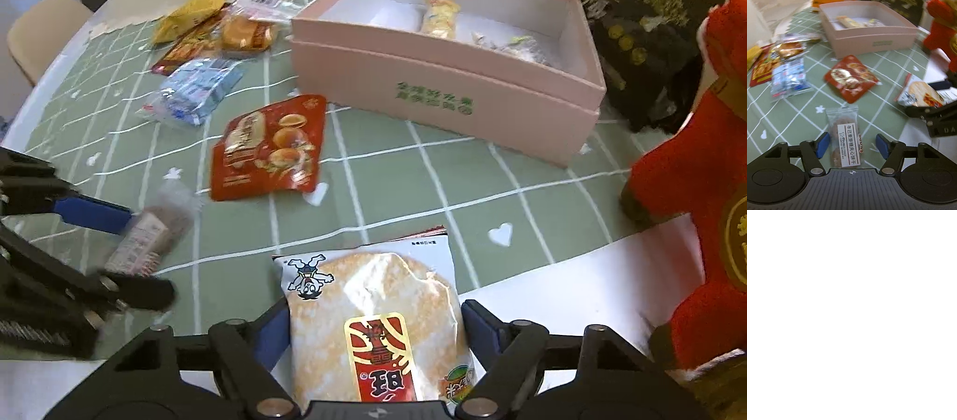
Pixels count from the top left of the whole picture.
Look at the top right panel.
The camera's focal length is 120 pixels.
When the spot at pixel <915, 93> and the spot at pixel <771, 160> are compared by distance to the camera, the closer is the spot at pixel <771, 160>.
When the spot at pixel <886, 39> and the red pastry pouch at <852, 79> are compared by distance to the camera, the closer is the red pastry pouch at <852, 79>.
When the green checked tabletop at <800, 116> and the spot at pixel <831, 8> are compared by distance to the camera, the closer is the green checked tabletop at <800, 116>.
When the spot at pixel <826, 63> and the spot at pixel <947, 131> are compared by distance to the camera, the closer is the spot at pixel <947, 131>.
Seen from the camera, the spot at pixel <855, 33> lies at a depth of 7.4 inches.
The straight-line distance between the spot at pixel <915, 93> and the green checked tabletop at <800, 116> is 7.3 inches.
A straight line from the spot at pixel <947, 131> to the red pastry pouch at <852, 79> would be 6.0 inches long.
